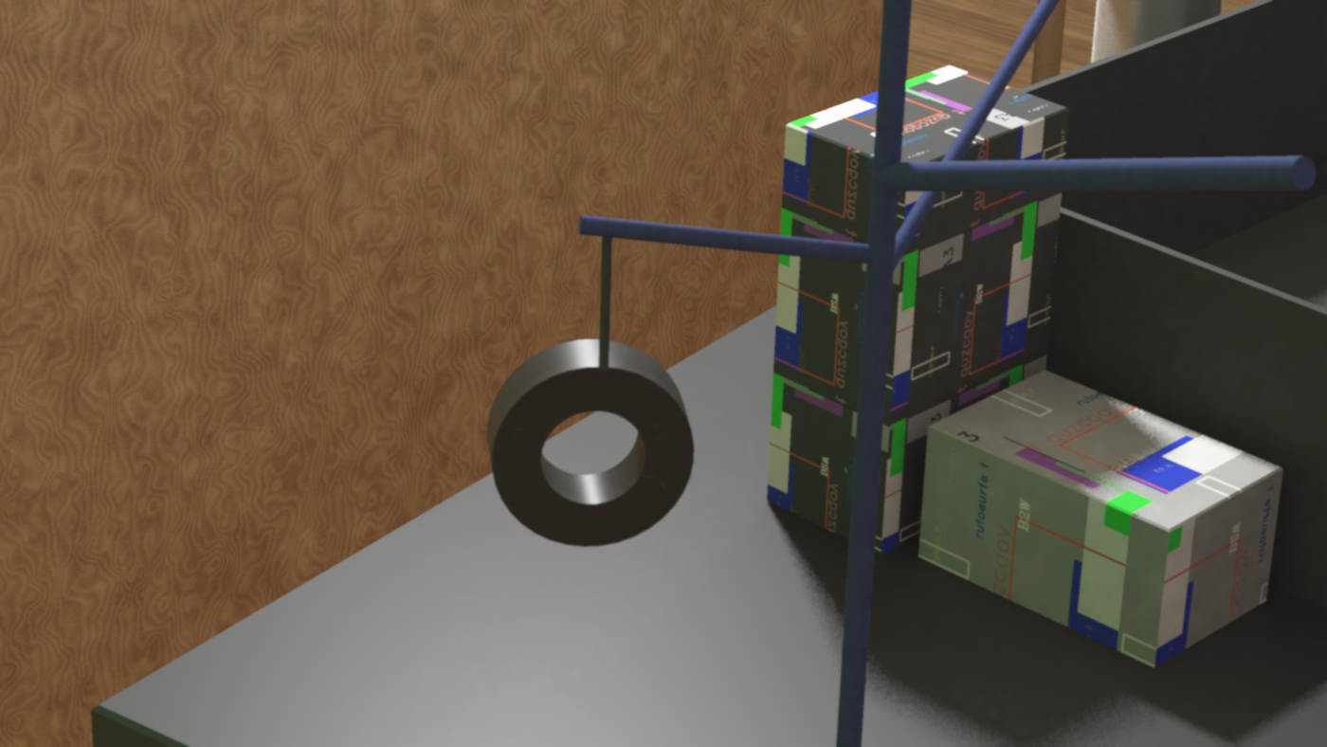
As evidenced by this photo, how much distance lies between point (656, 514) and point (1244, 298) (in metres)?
0.329

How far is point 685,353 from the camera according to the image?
190.9cm

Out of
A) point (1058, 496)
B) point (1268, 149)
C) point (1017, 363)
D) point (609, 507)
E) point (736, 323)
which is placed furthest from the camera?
point (736, 323)

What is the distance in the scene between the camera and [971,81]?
50.89 inches

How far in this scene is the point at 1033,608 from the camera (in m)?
1.245

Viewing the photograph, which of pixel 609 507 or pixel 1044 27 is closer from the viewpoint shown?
pixel 609 507

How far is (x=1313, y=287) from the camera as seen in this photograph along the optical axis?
59.72 inches

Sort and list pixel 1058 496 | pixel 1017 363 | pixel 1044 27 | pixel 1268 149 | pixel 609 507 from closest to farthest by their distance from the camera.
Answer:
pixel 609 507, pixel 1058 496, pixel 1017 363, pixel 1268 149, pixel 1044 27

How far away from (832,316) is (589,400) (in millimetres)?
289

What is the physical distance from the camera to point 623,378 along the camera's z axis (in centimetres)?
98.4

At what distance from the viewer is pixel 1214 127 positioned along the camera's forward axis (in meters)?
1.525

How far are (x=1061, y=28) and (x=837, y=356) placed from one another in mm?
2030

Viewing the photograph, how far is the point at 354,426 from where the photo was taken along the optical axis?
1.659m

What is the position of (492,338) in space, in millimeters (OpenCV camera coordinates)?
(-91, -18, 1739)

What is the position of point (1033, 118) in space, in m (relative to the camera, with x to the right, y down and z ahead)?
(0.143, -0.099, 1.259)

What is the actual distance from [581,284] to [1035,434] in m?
0.582

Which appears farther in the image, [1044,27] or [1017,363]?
[1044,27]

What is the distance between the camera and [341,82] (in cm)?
157.1

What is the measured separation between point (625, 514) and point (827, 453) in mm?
290

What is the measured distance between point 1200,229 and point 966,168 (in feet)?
2.107

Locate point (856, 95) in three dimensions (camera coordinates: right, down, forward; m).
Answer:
(0.118, -0.170, 1.989)

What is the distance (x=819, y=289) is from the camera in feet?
4.135
